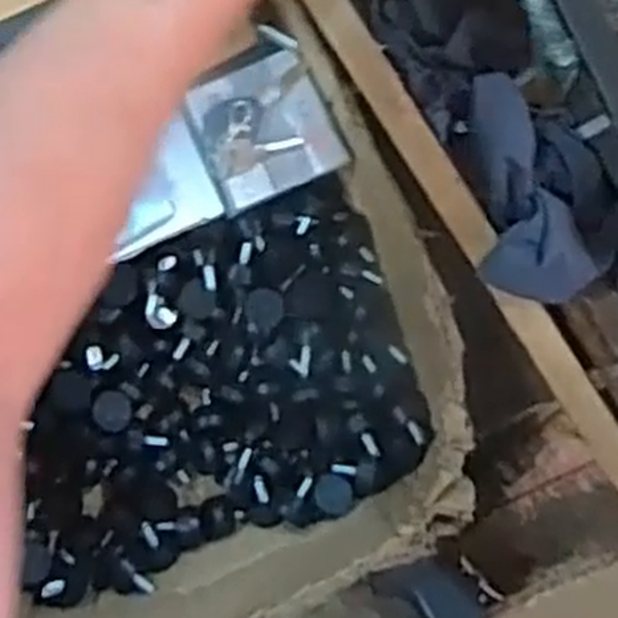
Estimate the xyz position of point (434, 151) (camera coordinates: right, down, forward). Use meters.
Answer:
(0.072, -0.091, 0.596)

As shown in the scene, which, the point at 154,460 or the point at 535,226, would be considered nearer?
the point at 535,226

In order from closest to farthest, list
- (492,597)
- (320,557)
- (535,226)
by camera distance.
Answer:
1. (535,226)
2. (320,557)
3. (492,597)

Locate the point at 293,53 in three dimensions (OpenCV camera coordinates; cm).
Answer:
(-0.9, -16.2, 64.2)

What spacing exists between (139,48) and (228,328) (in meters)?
0.356

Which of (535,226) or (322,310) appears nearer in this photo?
(535,226)

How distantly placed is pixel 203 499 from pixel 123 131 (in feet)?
1.319

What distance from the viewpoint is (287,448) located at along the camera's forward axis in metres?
0.739

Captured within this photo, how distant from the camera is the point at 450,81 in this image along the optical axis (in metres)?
0.600

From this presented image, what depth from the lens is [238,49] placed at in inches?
25.07

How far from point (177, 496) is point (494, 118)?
34.7 cm

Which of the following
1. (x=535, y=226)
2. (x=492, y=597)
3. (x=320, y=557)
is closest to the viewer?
(x=535, y=226)

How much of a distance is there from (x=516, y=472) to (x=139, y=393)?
0.290 meters

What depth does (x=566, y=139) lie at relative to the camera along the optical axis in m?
0.604

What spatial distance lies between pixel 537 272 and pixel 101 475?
1.123 feet

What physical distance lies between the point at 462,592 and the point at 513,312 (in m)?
0.277

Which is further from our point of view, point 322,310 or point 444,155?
point 322,310

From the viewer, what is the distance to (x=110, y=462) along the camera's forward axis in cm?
73.8

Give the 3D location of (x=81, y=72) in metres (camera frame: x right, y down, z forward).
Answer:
(-0.089, -0.092, 0.389)

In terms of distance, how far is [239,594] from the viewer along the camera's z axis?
686 millimetres

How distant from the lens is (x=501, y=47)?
0.608 metres

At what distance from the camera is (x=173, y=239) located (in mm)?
704

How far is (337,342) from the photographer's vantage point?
2.415 ft
